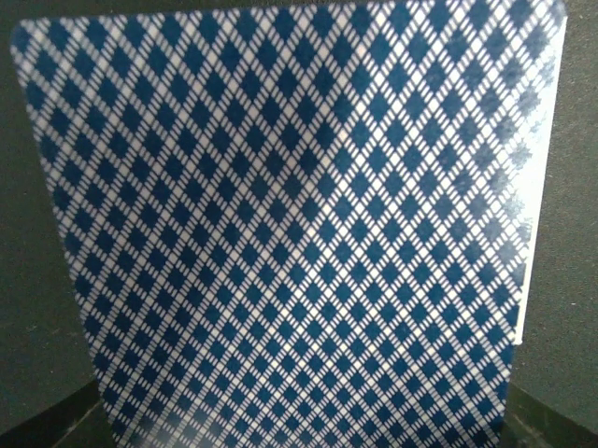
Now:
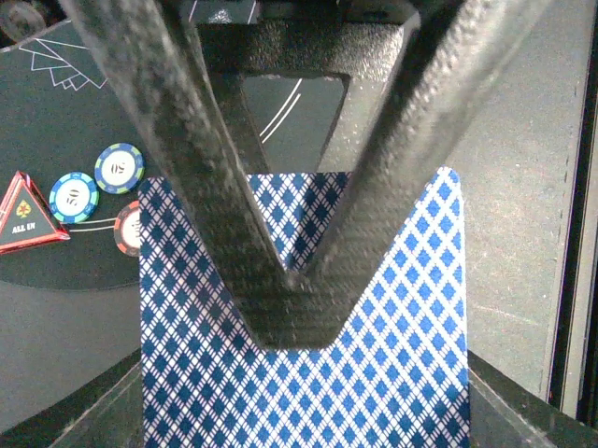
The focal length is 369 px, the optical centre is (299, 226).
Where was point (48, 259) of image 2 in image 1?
out of view
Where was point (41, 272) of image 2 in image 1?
out of view
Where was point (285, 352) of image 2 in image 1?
moved
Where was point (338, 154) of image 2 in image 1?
out of view
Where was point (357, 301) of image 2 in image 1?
moved
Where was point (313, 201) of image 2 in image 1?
moved
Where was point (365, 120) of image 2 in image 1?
out of view
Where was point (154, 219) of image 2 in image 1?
moved
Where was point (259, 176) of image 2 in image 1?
moved
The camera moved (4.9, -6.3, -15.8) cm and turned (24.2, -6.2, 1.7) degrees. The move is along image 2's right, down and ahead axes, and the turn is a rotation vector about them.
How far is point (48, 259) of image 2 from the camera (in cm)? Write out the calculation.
Same point in image 1: out of view, so can't triangulate
Depth ≈ 27.4 cm
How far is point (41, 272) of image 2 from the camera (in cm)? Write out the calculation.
Same point in image 1: out of view, so can't triangulate
Depth ≈ 27.3 cm
